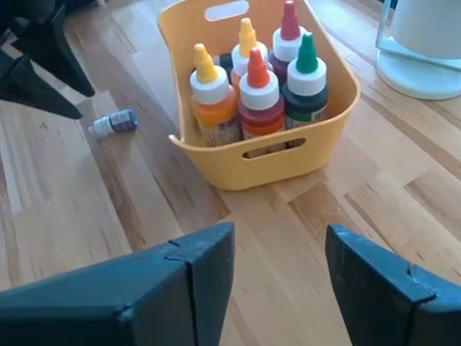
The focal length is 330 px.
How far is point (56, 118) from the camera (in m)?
0.374
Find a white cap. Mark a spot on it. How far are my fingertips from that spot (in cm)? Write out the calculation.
Where the fingertips would meet: pixel (284, 239), depth ~ 10.9 cm
White cap: pixel (306, 84), depth ~ 22.6 cm
Ahead = object depth - fingertip depth = 22.6 - 10.9 = 11.7 cm
Right of the fingertips ~ 2.6 cm
Down from the fingertips ~ -8.7 cm
Straight-line distance = sqrt(ahead**2 + right**2 + down**2) = sqrt(11.7**2 + 2.6**2 + (-8.7)**2) = 14.8 cm
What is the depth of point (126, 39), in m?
0.446
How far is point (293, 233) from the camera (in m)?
0.268
